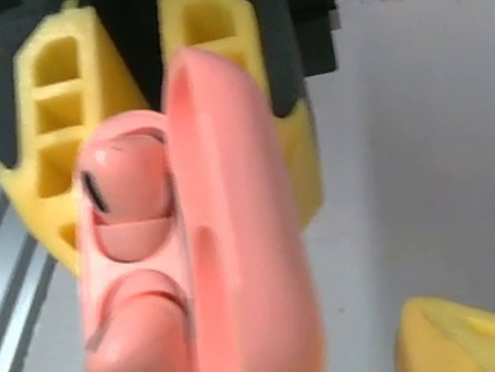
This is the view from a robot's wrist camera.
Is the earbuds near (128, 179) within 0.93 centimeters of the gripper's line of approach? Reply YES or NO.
NO.
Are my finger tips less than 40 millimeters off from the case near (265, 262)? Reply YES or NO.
YES.
